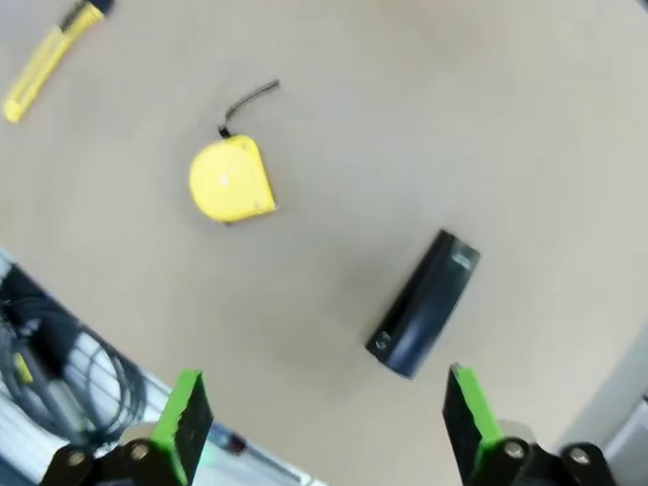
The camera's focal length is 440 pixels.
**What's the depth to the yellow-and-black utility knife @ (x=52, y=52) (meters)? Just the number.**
0.307

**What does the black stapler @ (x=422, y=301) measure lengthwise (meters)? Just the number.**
0.111

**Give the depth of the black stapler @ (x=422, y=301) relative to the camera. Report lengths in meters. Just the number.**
0.322

